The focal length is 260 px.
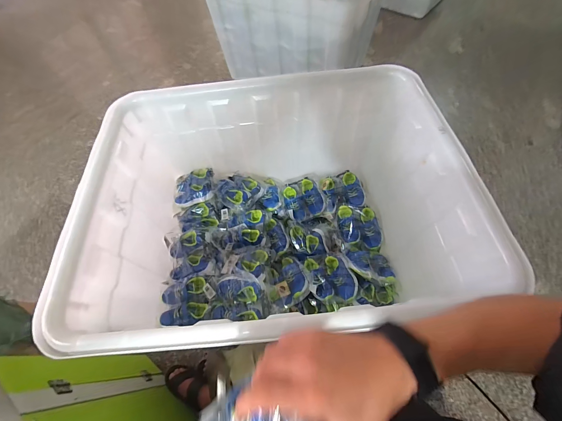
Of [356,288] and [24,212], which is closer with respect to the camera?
[356,288]

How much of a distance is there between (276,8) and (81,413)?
165.1 centimetres

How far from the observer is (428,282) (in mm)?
761

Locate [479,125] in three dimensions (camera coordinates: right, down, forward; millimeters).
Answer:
(1166, -497, 1522)

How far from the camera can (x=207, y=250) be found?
0.935 meters

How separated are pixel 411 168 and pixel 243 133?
573 mm

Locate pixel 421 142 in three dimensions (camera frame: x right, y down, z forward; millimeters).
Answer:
(395, -190, 731)

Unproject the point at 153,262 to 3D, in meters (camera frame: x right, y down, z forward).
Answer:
(-0.426, 0.172, 0.863)

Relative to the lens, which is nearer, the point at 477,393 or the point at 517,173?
the point at 477,393

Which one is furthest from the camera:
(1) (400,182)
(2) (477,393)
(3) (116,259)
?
(2) (477,393)

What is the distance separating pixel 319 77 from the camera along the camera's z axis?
0.798m

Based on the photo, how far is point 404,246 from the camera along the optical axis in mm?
865

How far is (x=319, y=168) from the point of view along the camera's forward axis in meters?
1.177

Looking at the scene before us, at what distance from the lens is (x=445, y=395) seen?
95.7 centimetres

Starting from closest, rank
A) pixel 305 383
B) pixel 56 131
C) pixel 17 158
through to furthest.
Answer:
pixel 305 383
pixel 17 158
pixel 56 131

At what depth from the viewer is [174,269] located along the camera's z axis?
94.0cm

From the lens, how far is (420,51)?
5.911ft

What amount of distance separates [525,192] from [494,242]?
3.725 feet

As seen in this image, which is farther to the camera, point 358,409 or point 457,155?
point 457,155

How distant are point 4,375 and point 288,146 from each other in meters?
0.976

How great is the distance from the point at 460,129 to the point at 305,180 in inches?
41.13

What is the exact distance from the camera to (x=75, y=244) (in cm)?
59.2

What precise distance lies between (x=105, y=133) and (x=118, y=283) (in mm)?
426
